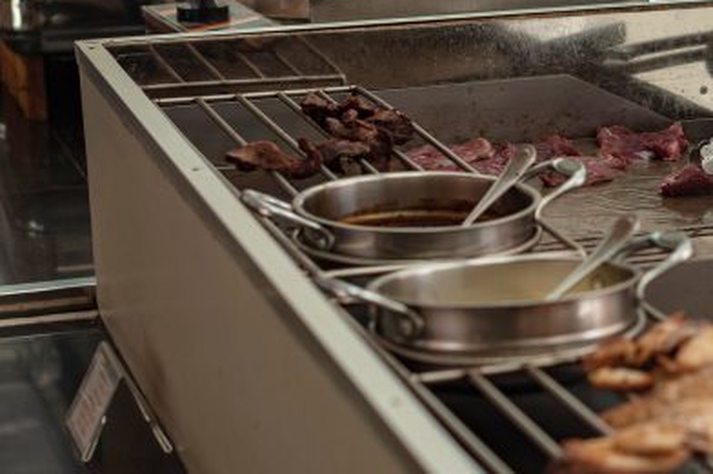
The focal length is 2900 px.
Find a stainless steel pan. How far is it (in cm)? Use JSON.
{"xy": [413, 215], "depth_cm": 250.0}
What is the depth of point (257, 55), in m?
2.90
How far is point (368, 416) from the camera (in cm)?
207.6
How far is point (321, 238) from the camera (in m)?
2.38
